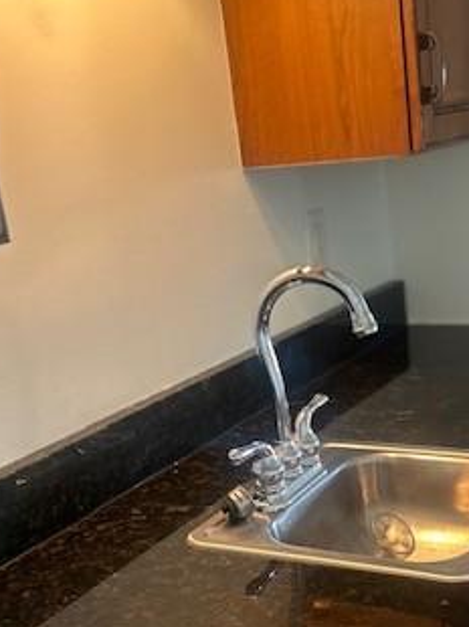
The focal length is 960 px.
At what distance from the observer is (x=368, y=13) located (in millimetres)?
1605

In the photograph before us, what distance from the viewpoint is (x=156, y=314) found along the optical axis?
5.15 ft

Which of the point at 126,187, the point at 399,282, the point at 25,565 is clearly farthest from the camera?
the point at 399,282

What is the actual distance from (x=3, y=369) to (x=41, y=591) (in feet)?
0.99

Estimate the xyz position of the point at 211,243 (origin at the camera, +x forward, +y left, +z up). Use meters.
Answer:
(1.70, 0.04, 0.12)

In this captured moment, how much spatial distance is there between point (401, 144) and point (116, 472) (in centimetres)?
71

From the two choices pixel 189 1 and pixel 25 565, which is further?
pixel 189 1

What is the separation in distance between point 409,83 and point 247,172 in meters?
0.35

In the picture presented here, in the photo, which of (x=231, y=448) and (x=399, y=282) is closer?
(x=231, y=448)

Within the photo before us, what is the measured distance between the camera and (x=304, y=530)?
139 centimetres

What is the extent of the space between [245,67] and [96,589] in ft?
3.19

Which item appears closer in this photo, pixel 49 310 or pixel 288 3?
pixel 49 310

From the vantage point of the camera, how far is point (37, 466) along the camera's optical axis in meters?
1.31

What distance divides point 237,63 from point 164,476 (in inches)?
28.9

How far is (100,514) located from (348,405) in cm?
57

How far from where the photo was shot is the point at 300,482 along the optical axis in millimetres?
1399

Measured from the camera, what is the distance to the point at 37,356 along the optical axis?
4.45ft

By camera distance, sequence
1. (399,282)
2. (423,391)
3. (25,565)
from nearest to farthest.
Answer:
(25,565) < (423,391) < (399,282)

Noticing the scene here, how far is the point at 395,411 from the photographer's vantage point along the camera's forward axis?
1.69 meters

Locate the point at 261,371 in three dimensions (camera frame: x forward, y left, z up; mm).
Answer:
(1781, -51, -107)

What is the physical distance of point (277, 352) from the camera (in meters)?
1.84

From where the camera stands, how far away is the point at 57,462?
134 cm

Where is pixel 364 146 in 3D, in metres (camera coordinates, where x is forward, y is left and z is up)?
(1.66, -0.22, 0.28)
